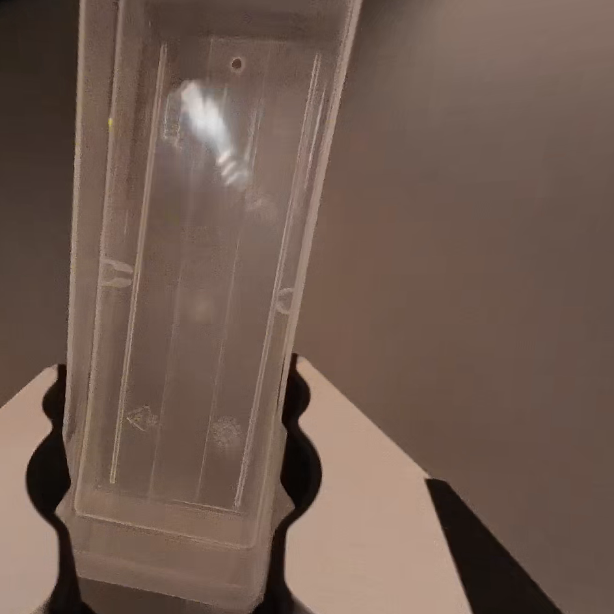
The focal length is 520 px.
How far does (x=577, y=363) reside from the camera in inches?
9.70

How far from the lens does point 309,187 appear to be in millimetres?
147

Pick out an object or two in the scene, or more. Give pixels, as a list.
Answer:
- clear plastic drawer (205, 207)

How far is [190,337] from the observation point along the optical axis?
150 millimetres

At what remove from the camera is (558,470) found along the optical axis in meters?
0.24

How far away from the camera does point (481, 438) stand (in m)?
0.23

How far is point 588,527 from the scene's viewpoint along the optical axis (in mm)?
245

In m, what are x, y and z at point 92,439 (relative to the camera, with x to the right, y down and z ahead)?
(-0.061, 0.037, 0.135)

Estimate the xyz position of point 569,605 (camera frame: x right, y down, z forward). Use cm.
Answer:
(11.1, 13.2, 24.0)

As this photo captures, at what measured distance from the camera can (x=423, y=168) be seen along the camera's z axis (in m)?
0.23

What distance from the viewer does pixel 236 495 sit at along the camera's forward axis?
152 mm
